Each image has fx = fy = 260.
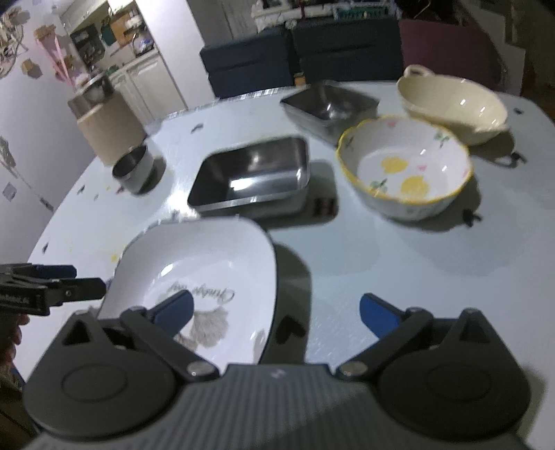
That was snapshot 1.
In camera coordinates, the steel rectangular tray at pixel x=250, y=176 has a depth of 343 mm.
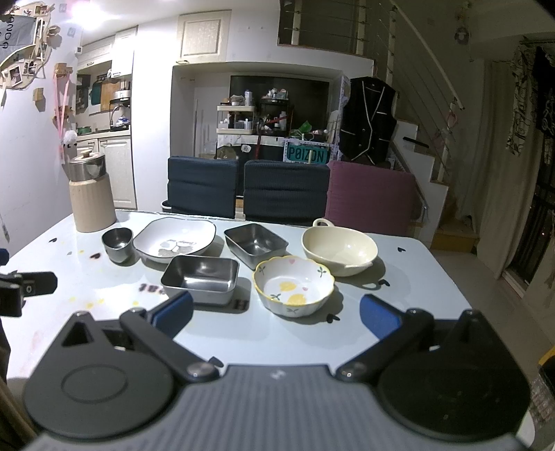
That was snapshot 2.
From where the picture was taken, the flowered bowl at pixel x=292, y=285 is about 496 mm away.
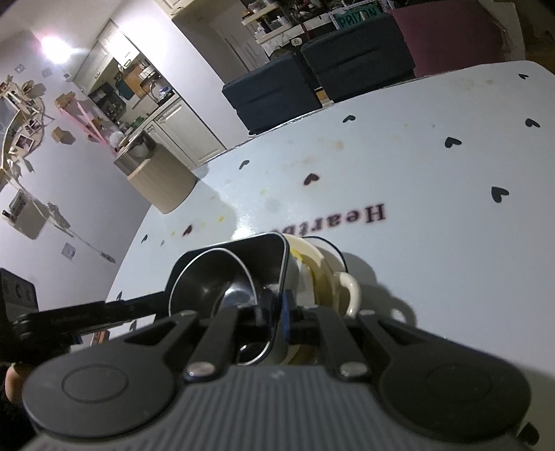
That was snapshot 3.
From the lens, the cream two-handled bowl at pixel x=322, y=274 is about 197 mm away.
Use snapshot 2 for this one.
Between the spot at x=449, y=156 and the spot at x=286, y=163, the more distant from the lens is the spot at x=449, y=156.
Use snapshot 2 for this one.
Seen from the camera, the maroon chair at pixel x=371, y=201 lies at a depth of 1932 mm.
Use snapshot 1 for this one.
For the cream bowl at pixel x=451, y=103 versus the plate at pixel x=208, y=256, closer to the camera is the plate.
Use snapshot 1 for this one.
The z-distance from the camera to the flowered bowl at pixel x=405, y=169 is 273 mm.
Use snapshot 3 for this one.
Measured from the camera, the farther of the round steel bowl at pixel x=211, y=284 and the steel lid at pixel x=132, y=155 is the steel lid.
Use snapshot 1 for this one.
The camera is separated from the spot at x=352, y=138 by 276 mm.
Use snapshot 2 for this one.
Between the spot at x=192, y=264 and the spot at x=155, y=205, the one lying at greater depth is the spot at x=155, y=205.
